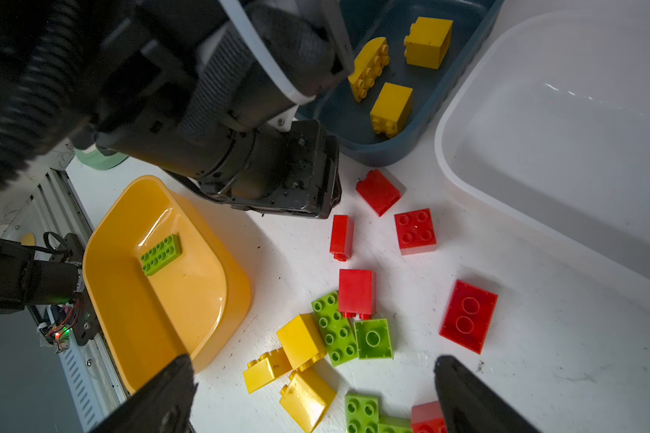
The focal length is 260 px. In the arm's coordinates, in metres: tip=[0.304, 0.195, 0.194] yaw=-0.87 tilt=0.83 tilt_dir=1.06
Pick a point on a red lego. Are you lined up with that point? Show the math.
Red lego: pixel (468, 317)
Where the gripper would land if lowered vertically: (372, 330)
Gap right in the picture ≈ 0.082 m
Gap up in the picture ≈ 0.013 m
Picture right, in the arm's axes = (cos(yaw), sin(yaw)) = (cos(-0.87), sin(-0.87)) = (0.645, -0.764)
Picture up, in the arm's axes = (-sin(yaw), cos(yaw)) = (0.764, 0.645)
Move = gap right × picture right + gap up × picture up = 0.082 × (0.645, -0.764) + 0.013 × (0.764, 0.645) = (0.063, -0.054) m
New position = tip + move = (0.304, 0.195) + (0.063, -0.054) = (0.367, 0.141) m
Distance to move = √(0.063² + (-0.054)²) = 0.083 m
Lined up (within 0.02 m)? 0.083 ≥ 0.02, so no
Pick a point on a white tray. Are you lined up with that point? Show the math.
White tray: pixel (558, 129)
Where the gripper would land if lowered vertically: (372, 330)
Gap right in the picture ≈ 0.183 m
Gap up in the picture ≈ 0.173 m
Picture right, in the arm's axes = (cos(yaw), sin(yaw)) = (cos(-0.87), sin(-0.87)) = (0.645, -0.764)
Picture up, in the arm's axes = (-sin(yaw), cos(yaw)) = (0.764, 0.645)
Move = gap right × picture right + gap up × picture up = 0.183 × (0.645, -0.764) + 0.173 × (0.764, 0.645) = (0.250, -0.028) m
New position = tip + move = (0.304, 0.195) + (0.250, -0.028) = (0.554, 0.167) m
Distance to move = √(0.250² + (-0.028)²) = 0.252 m
Lined up (within 0.02 m)? 0.252 ≥ 0.02, so no
